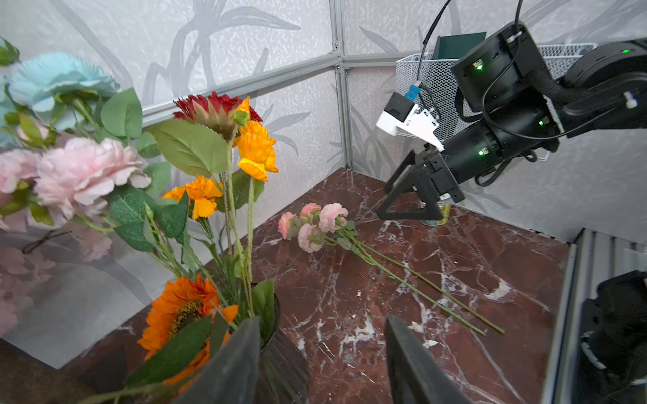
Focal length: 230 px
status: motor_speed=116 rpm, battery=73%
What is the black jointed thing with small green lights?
A robot arm with a gripper
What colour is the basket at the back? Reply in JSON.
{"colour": "white"}
Report the depth value at the vase near (287, 356). Give it in centimeters. Just the number.
33.3
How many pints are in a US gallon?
8 pints
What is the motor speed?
116 rpm
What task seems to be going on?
Robot arms seem to be arranging flowers in a vase.
